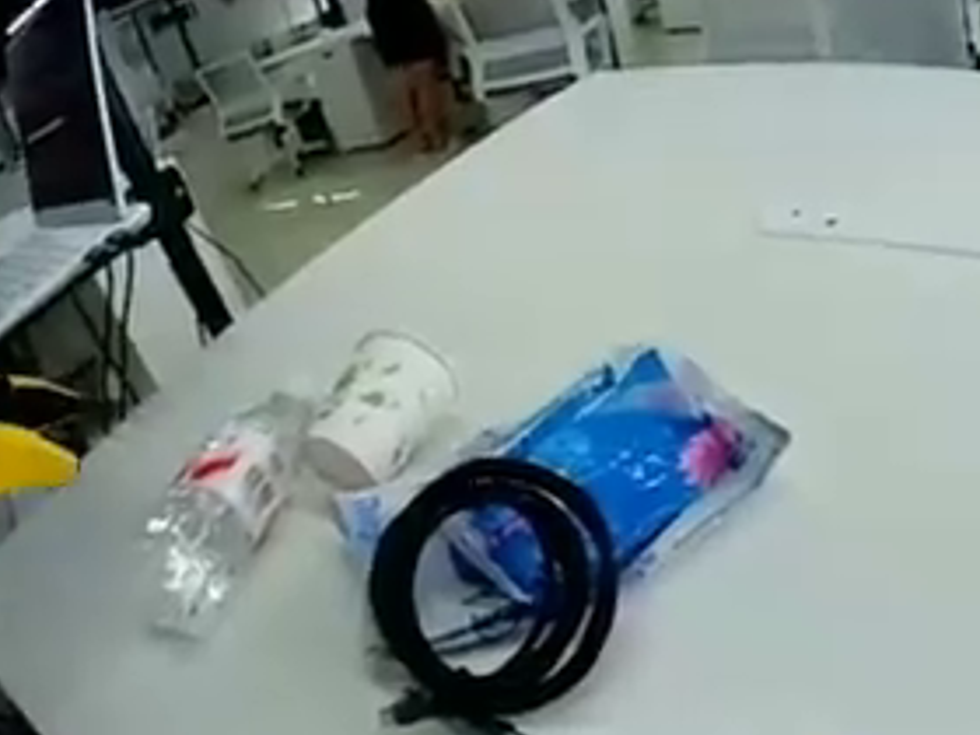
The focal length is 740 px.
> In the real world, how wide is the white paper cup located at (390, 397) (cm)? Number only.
5.8
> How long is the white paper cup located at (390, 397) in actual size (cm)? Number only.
9.3
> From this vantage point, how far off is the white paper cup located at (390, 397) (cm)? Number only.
40.4
